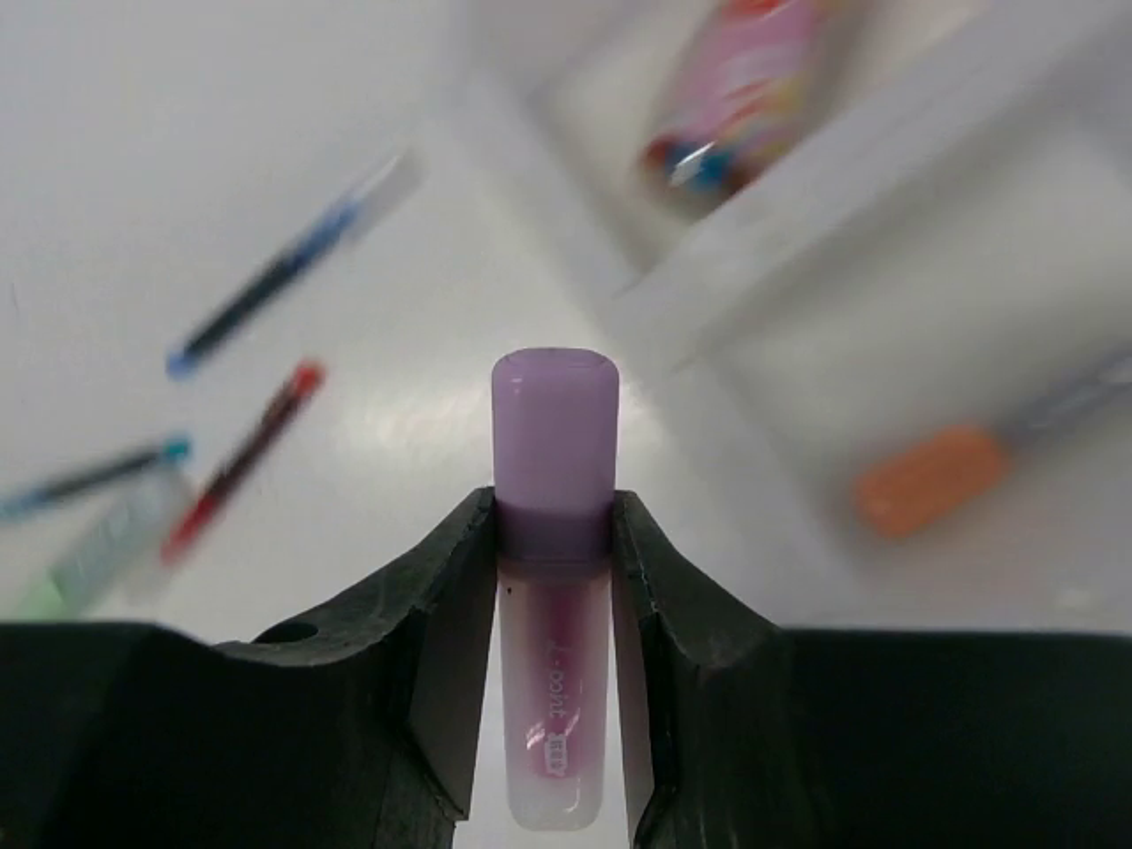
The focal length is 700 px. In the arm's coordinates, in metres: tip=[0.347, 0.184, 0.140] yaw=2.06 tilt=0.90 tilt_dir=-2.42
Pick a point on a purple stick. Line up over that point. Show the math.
Purple stick: pixel (554, 416)
Going straight down, the gripper lands at: (554, 508)
Offset right in the image ~ 0.008 m
Offset up in the image ~ 0.019 m
Image right, in the arm's axes = (cos(yaw), sin(yaw)) = (cos(2.06), sin(2.06)) = (-0.470, 0.883)
Image up, in the arm's axes = (-sin(yaw), cos(yaw)) = (-0.883, -0.470)
Move = offset right * image right + offset up * image up = 0.008 * (-0.470, 0.883) + 0.019 * (-0.883, -0.470) = (-0.021, -0.002) m
Target = tip + move = (0.347, 0.184) + (-0.021, -0.002) = (0.326, 0.182) m
Distance to move = sqrt((-0.021)**2 + (-0.002)**2) = 0.021 m
Lined up before moving (within 0.02 m)? 0.021 >= 0.02, so no
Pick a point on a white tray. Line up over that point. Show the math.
White tray: pixel (795, 230)
Going straight down, the gripper lands at: (554, 508)
Offset right in the image ~ 0.050 m
Offset up in the image ~ 0.069 m
Image right, in the arm's axes = (cos(yaw), sin(yaw)) = (cos(2.06), sin(2.06)) = (-0.470, 0.883)
Image up, in the arm's axes = (-sin(yaw), cos(yaw)) = (-0.883, -0.470)
Move = offset right * image right + offset up * image up = 0.050 * (-0.470, 0.883) + 0.069 * (-0.883, -0.470) = (-0.084, 0.012) m
Target = tip + move = (0.347, 0.184) + (-0.084, 0.012) = (0.263, 0.196) m
Distance to move = sqrt((-0.084)**2 + 0.012**2) = 0.085 m
Lined up before moving (within 0.02 m)? 0.085 >= 0.02, so no
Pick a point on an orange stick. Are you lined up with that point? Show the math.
Orange stick: pixel (929, 478)
Going straight down, the gripper lands at: (554, 508)
Offset right in the image ~ 0.094 m
Offset up in the image ~ 0.001 m
Image right, in the arm's axes = (cos(yaw), sin(yaw)) = (cos(2.06), sin(2.06)) = (-0.470, 0.883)
Image up, in the arm's axes = (-sin(yaw), cos(yaw)) = (-0.883, -0.470)
Move = offset right * image right + offset up * image up = 0.094 * (-0.470, 0.883) + 0.001 * (-0.883, -0.470) = (-0.045, 0.083) m
Target = tip + move = (0.347, 0.184) + (-0.045, 0.083) = (0.302, 0.267) m
Distance to move = sqrt((-0.045)**2 + 0.083**2) = 0.094 m
Lined up (within 0.02 m)? 0.094 >= 0.02, so no
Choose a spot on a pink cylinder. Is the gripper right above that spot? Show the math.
Pink cylinder: pixel (743, 89)
Going straight down, the gripper lands at: (554, 508)
Offset right in the image ~ 0.036 m
Offset up in the image ~ 0.120 m
Image right, in the arm's axes = (cos(yaw), sin(yaw)) = (cos(2.06), sin(2.06)) = (-0.470, 0.883)
Image up, in the arm's axes = (-sin(yaw), cos(yaw)) = (-0.883, -0.470)
Move = offset right * image right + offset up * image up = 0.036 * (-0.470, 0.883) + 0.120 * (-0.883, -0.470) = (-0.123, -0.025) m
Target = tip + move = (0.347, 0.184) + (-0.123, -0.025) = (0.224, 0.159) m
Distance to move = sqrt((-0.123)**2 + (-0.025)**2) = 0.126 m
Lined up (within 0.02 m)? 0.126 >= 0.02, so no
